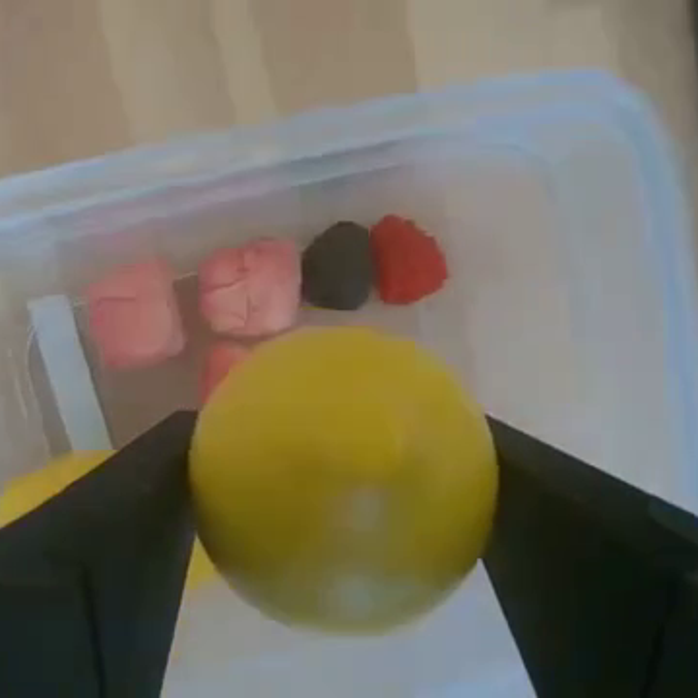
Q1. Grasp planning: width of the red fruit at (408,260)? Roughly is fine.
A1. 2 centimetres

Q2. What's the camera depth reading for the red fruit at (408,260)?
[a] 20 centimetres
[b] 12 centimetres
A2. [a] 20 centimetres

